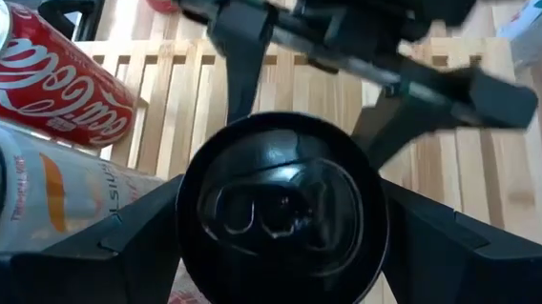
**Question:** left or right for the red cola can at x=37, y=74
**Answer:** For the red cola can at x=37, y=74, it's left.

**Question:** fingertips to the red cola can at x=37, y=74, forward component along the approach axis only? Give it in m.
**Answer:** Estimated 0.068 meters.

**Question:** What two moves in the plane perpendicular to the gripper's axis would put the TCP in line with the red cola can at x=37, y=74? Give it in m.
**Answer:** The gripper should go 0.123 meters to the left and 0.030 meters up.

